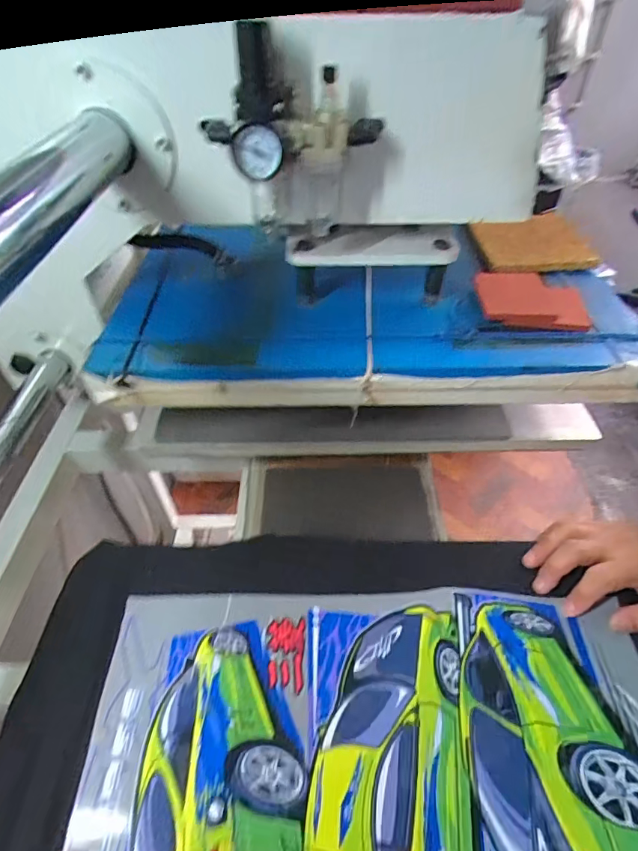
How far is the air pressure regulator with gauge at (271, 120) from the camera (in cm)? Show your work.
Edge pixels: (335, 66), (254, 218)
True span ≈ 14.6 cm
Span in pixels = √((335 − 254)² + (218 − 66)²) = 172 px
Focal length ≈ 440 px
Distance = focal length × true span ÷ span in pixels = 440 × 14.6 ÷ 172 = 37.3 cm
